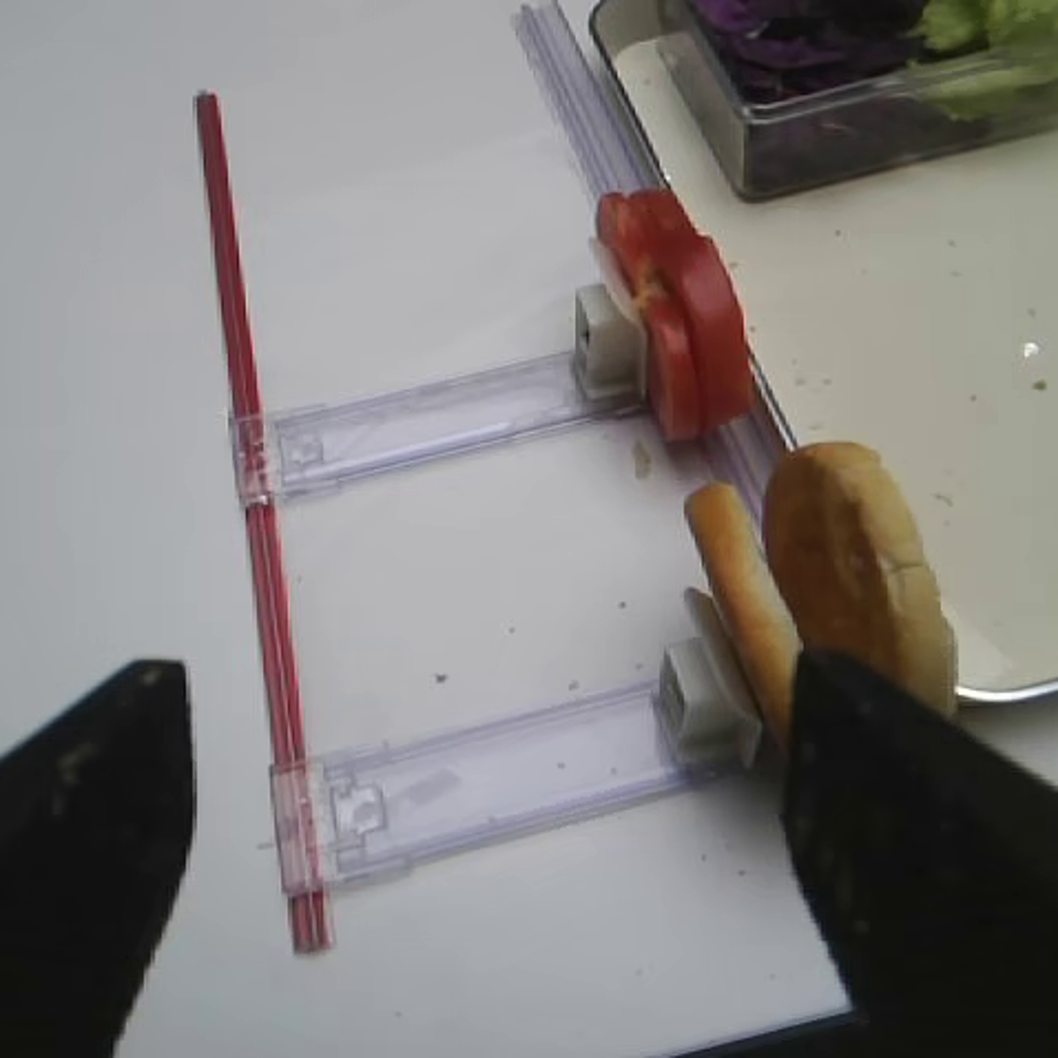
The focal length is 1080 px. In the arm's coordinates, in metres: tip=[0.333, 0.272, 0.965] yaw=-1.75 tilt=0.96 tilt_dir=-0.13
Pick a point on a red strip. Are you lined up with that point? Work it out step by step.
Red strip: pixel (266, 552)
Spot straight below the gripper: (534, 1008)
Gap right in the image: about -0.090 m
Gap up in the image: about 0.147 m
Image right, in the arm's axes = (cos(yaw), sin(yaw)) = (cos(-1.75), sin(-1.75)) = (-0.178, -0.984)
Image up, in the arm's axes = (-sin(yaw), cos(yaw)) = (0.984, -0.178)
Move = gap right * image right + gap up * image up = -0.090 * (-0.178, -0.984) + 0.147 * (0.984, -0.178) = (0.161, 0.062) m
Target = tip + move = (0.333, 0.272) + (0.161, 0.062) = (0.494, 0.334) m
Distance to move = sqrt(0.161^2 + 0.062^2) = 0.173 m
Lined up (within 0.02 m)? 0.173 >= 0.02, so no
